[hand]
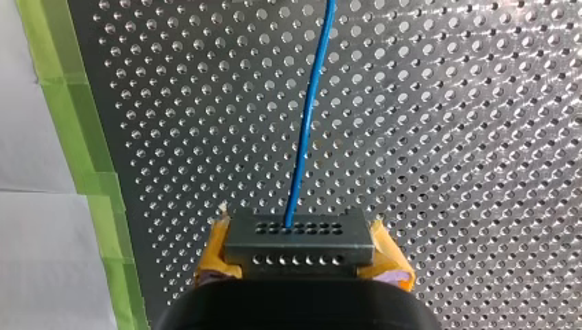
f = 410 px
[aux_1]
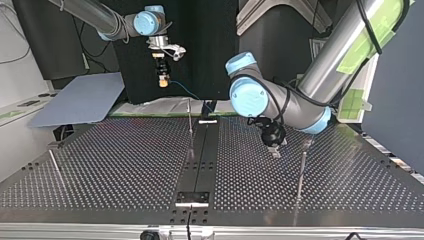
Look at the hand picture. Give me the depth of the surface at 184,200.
44 cm
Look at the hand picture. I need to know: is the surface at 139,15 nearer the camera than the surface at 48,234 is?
yes
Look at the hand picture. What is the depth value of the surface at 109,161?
43 cm
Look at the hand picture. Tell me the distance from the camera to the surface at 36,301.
54 cm
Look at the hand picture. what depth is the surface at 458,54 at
35 cm
